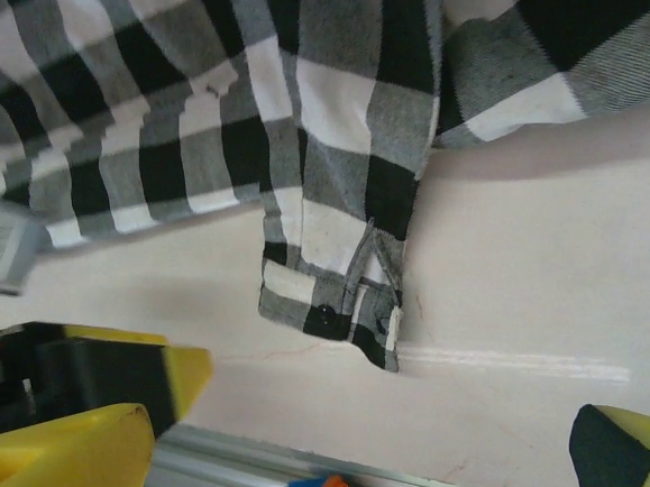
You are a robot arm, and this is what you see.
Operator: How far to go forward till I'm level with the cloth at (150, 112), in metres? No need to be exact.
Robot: I'd say 0.24m.
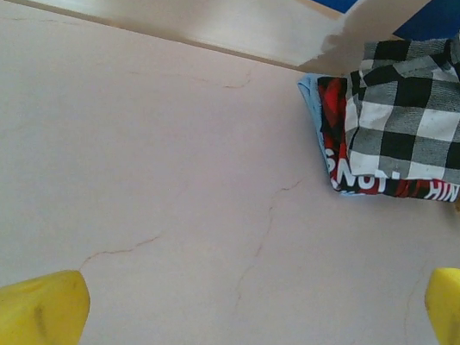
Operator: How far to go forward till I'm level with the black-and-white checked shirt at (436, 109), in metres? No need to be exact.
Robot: I'd say 0.31m.
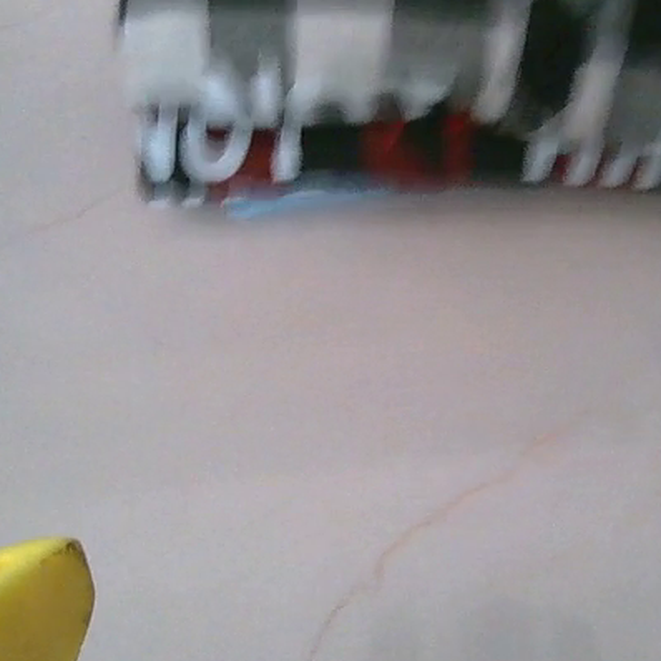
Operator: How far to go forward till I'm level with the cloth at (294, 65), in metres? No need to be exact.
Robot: I'd say 0.20m.
